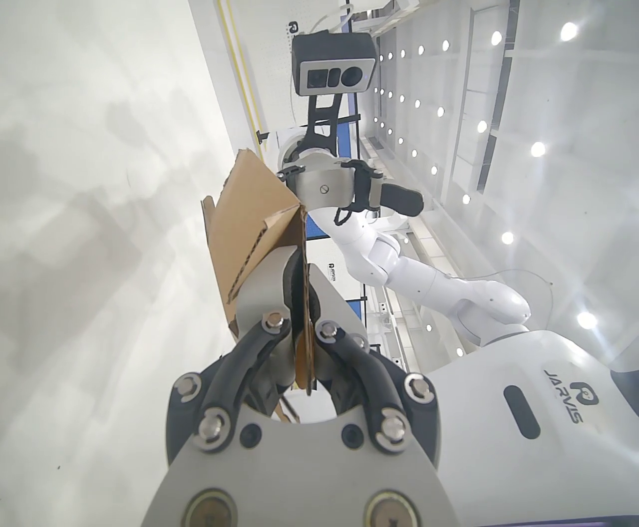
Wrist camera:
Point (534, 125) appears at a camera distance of 323.0 centimetres.
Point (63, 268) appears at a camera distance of 17.7 centimetres.
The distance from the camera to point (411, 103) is 585.9 centimetres.
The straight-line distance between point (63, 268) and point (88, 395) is 10.6 centimetres.
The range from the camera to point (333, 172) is 22.2 centimetres.
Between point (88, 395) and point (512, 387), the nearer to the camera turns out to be point (88, 395).
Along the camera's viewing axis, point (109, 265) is 22.0 centimetres out.
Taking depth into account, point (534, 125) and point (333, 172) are 493.7 centimetres apart.
